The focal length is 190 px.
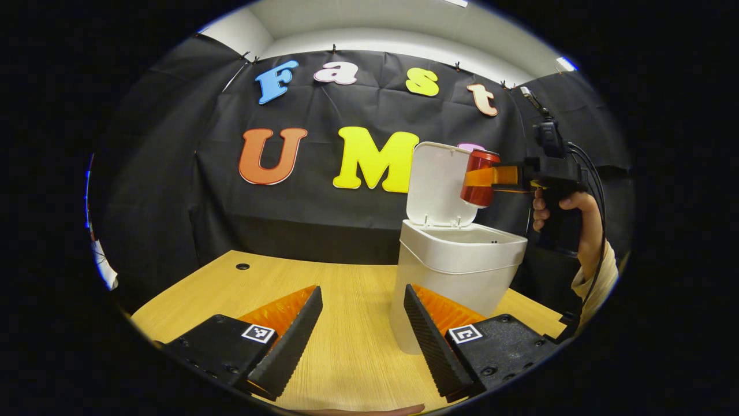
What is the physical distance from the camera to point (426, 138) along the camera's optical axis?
0.76 m

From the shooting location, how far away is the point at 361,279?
0.62m

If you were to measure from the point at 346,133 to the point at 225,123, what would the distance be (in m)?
0.61

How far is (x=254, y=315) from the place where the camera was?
0.08 meters

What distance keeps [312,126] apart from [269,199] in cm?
39.3

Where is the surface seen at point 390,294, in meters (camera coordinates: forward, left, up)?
(0.524, -0.078, -0.297)

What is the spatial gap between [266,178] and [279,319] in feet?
2.39

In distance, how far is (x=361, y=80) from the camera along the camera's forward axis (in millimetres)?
712

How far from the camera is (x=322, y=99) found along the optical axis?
27.36 inches

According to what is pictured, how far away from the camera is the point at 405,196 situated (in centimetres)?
76.2

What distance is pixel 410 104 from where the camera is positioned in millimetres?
739

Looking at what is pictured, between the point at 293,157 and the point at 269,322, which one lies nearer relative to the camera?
the point at 269,322

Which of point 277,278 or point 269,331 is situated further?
point 277,278

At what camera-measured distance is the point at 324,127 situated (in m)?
0.71

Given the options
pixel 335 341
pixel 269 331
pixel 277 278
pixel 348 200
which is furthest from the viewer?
pixel 348 200

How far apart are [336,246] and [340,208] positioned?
0.580ft

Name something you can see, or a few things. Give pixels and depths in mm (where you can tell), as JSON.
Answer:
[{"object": "garbage bin", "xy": [456, 277], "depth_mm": 203}, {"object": "can", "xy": [480, 161]}, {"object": "tabletop", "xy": [231, 289], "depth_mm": 393}]

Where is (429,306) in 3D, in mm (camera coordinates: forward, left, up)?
(107, -44, -75)
